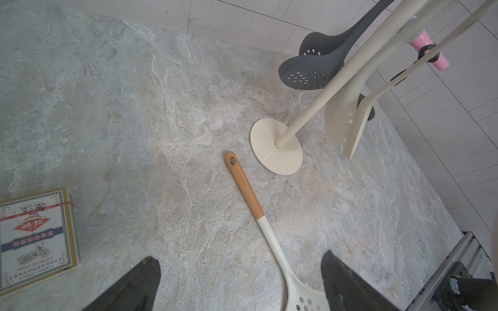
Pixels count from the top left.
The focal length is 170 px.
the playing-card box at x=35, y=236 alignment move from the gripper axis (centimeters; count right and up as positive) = (-22, -6)
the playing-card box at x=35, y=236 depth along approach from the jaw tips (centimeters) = 7
